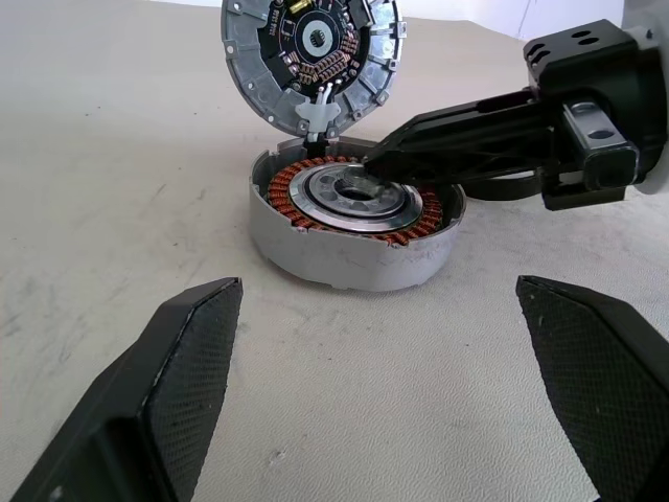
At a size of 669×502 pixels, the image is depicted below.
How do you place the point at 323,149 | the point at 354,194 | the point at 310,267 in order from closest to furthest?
the point at 310,267, the point at 354,194, the point at 323,149

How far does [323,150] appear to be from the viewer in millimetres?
216

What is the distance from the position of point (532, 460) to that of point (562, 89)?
0.396 ft

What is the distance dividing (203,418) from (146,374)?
0.065ft

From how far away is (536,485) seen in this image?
0.380 feet

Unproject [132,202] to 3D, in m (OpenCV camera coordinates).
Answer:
(-0.101, -0.025, 0.202)

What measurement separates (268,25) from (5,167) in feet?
0.522

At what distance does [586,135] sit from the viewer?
0.122 meters

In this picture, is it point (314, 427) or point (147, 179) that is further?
point (147, 179)

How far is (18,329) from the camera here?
13.7 cm

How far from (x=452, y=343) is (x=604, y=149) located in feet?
0.268

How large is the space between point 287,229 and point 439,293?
0.233 feet

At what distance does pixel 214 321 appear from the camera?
84mm

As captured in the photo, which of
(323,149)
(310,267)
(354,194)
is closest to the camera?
(310,267)

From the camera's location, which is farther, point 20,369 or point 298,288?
point 298,288

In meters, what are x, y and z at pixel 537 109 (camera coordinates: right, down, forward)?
(0.075, -0.053, 0.151)

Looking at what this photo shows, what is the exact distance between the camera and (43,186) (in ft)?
0.670

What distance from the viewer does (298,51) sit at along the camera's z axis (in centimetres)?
19.6

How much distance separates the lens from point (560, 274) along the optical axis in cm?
19.8

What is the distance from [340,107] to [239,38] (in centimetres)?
5.9

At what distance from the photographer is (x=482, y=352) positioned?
0.153 metres

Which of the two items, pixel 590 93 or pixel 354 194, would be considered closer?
pixel 590 93

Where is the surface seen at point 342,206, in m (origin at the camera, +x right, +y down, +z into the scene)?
(0.003, -0.020, 0.175)
